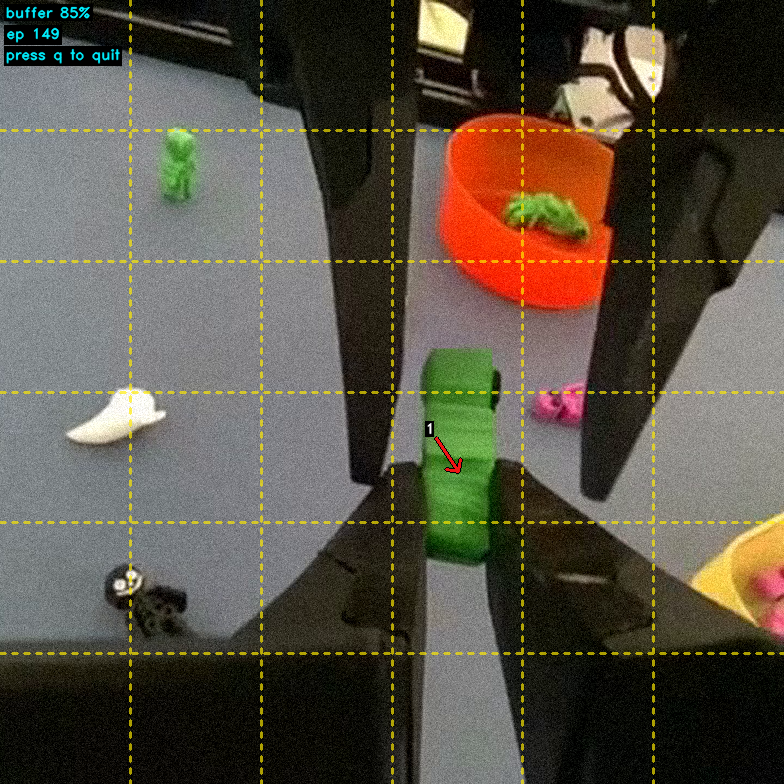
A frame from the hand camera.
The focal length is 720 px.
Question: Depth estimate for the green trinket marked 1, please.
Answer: 102 mm

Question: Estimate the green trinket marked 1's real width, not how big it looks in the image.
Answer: 10 mm

